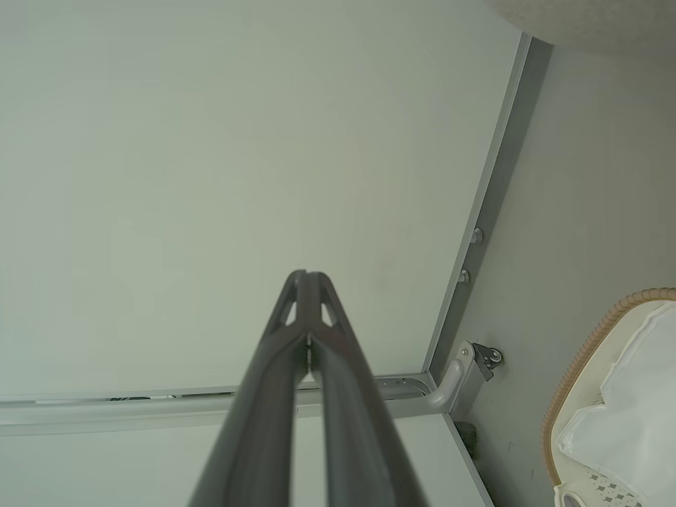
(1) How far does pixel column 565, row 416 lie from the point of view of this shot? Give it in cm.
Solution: roughly 45.0 cm
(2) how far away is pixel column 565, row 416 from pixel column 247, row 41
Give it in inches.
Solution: roughly 26.6 in
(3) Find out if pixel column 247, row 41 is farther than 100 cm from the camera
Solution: no
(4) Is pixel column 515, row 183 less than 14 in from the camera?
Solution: no
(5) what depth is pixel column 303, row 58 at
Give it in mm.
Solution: roughly 540 mm
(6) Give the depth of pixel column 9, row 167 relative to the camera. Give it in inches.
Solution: roughly 19.9 in
